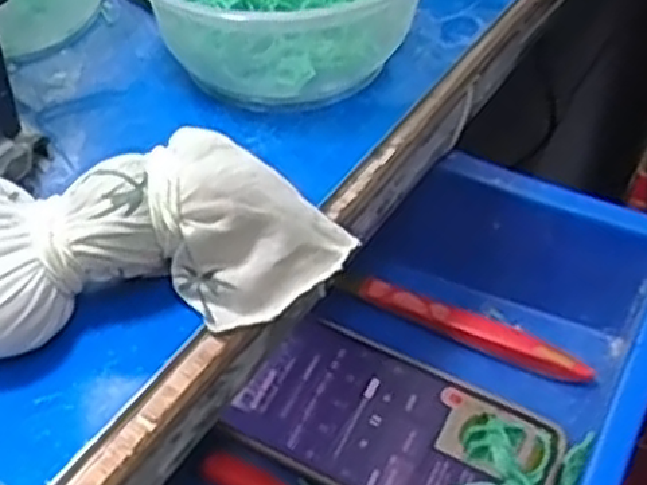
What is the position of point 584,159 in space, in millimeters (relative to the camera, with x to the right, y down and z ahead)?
(293, -96, 1135)

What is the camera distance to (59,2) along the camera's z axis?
0.42 metres

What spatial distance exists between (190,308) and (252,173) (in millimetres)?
50

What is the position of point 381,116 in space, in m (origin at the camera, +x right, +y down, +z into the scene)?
(0.023, -0.052, 0.393)

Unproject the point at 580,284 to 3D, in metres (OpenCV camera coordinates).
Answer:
(0.120, 0.020, 0.474)

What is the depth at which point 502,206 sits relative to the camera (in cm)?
45.9

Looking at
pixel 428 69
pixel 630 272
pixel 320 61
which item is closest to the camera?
pixel 320 61

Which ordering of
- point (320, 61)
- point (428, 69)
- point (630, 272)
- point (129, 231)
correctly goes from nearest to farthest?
point (129, 231) < point (320, 61) < point (428, 69) < point (630, 272)

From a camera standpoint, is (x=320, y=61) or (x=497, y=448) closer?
(x=320, y=61)

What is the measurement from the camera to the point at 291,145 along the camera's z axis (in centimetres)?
37.7

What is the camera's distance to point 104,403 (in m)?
0.29

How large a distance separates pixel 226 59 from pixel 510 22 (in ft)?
0.47

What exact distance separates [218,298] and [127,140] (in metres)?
0.10

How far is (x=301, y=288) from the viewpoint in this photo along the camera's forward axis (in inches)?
12.62

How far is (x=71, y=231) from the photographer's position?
0.29 metres

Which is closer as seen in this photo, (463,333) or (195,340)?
(195,340)

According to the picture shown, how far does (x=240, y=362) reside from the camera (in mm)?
343

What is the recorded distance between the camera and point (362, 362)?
0.46 metres

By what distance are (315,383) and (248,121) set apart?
0.14 metres

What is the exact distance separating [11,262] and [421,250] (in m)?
0.26

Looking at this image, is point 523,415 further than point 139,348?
Yes

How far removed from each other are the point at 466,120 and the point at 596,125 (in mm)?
676

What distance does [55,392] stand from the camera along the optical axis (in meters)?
0.29
